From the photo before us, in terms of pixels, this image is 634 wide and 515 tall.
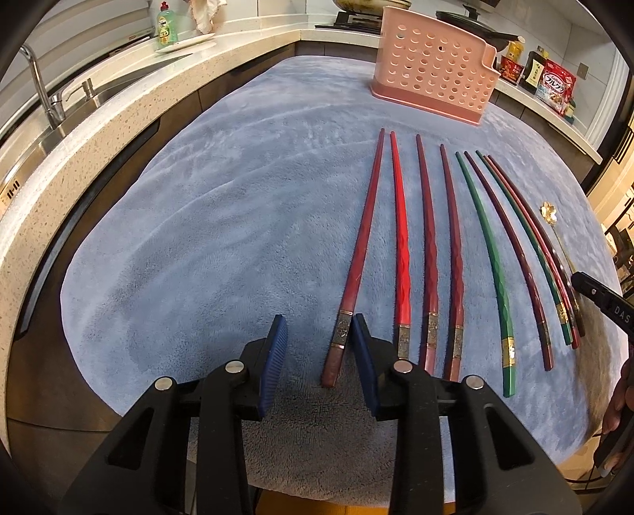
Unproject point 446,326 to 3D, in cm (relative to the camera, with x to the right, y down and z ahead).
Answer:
(7.5, 4.1, 12.5)

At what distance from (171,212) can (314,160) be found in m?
0.119

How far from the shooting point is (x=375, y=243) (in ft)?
0.493

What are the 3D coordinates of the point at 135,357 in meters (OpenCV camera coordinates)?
(-0.106, 0.058, 0.103)

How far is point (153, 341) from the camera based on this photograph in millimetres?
110

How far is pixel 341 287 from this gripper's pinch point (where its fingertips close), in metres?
0.023

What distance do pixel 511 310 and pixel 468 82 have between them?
30.9cm

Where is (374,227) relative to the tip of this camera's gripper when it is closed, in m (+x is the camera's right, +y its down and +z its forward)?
(0.037, -0.054, 0.026)

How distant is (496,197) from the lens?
0.185m

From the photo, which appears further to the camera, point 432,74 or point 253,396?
point 432,74

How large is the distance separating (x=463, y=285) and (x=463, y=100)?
30.2 centimetres

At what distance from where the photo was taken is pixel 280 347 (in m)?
0.102

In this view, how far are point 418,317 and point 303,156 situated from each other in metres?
0.151

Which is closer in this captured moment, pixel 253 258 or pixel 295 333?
pixel 295 333

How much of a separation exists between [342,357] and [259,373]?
0.175 feet

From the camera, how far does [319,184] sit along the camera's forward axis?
6.84 inches

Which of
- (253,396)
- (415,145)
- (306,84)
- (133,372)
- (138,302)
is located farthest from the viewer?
(306,84)

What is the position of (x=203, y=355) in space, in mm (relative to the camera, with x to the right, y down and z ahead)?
(-60, 51, 110)

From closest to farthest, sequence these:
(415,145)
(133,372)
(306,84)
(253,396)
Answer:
1. (253,396)
2. (133,372)
3. (415,145)
4. (306,84)

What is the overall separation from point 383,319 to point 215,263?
10.2 centimetres

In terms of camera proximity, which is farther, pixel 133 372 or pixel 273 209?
pixel 273 209

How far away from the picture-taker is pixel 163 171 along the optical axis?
6.95 inches

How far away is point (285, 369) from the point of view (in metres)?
0.110

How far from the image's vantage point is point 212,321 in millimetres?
119

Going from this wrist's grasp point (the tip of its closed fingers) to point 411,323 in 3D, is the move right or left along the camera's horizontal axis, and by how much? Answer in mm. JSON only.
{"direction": "right", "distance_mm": 52}

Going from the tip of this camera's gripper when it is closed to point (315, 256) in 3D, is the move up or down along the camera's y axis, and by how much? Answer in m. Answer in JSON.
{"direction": "up", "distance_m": 0.035}

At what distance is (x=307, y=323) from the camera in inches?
4.82
